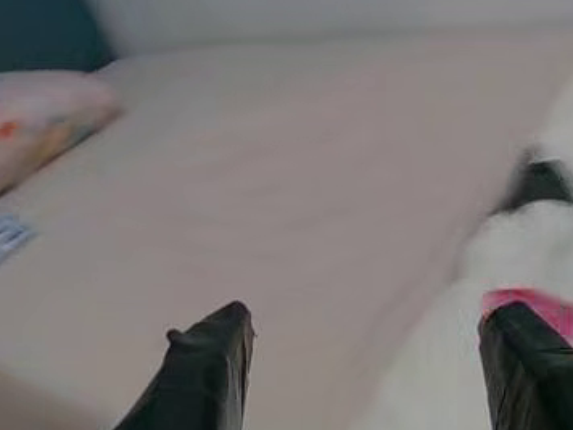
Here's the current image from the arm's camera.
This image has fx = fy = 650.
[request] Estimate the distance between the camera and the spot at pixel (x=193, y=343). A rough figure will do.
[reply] 3in
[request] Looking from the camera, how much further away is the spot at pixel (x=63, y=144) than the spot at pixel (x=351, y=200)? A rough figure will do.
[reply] 17in
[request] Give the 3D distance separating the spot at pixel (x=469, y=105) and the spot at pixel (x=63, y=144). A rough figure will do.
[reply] 30in
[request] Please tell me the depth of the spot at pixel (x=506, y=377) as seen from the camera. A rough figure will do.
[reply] 4in
